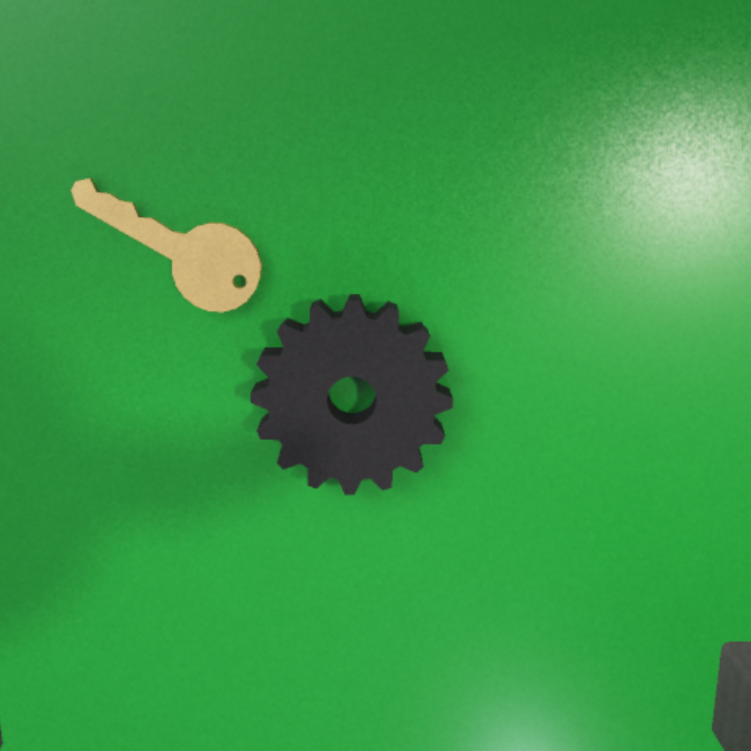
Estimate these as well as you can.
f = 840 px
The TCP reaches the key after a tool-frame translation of 2 inches left, 2 inches up and 5 inches forward.
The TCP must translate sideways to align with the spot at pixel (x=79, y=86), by 3 inches left.
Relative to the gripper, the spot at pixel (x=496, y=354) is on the right.
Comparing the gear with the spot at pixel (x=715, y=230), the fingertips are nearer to the gear.
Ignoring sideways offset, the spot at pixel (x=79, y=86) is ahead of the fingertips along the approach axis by 6 inches.
